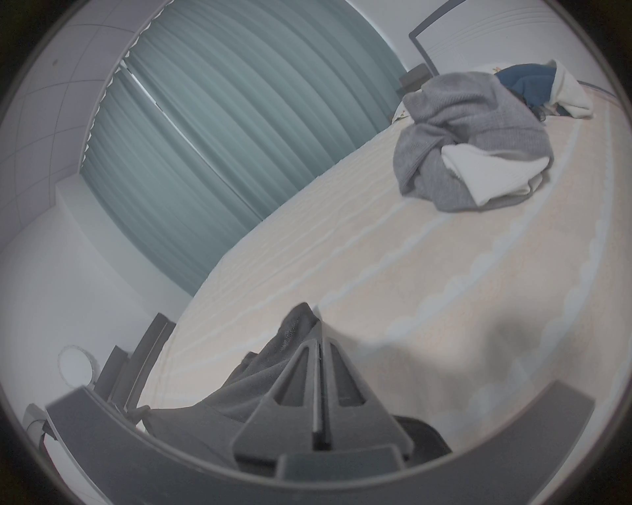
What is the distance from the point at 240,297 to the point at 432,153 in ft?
1.554

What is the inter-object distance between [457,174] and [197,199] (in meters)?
1.751

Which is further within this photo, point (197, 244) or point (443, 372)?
point (197, 244)

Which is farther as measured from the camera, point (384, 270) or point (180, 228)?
point (180, 228)

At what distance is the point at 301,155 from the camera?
3.903ft

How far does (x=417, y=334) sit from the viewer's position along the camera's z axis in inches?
4.28

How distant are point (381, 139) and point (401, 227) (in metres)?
0.745

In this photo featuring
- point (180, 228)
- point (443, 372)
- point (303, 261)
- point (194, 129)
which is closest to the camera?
point (443, 372)

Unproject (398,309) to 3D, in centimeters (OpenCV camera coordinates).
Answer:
(7.2, 4.9, 13.4)

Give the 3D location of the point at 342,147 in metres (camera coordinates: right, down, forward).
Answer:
(0.205, -0.794, 1.162)

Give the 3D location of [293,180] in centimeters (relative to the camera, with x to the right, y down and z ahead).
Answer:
(-17.7, -57.5, 128.5)

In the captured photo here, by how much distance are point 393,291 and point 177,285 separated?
8.580 feet

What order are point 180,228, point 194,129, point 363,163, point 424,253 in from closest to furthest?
point 424,253 < point 363,163 < point 194,129 < point 180,228

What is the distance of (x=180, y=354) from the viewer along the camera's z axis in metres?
0.405

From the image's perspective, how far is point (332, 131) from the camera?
3.600ft

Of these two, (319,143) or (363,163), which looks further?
(319,143)

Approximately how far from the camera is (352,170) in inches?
22.46

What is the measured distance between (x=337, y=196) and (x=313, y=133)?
97.2cm

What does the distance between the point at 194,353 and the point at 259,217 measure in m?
1.251

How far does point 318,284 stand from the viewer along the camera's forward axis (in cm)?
23.3

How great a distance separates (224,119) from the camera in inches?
39.59

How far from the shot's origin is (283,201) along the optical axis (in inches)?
54.25

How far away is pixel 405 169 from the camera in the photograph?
21.9 centimetres
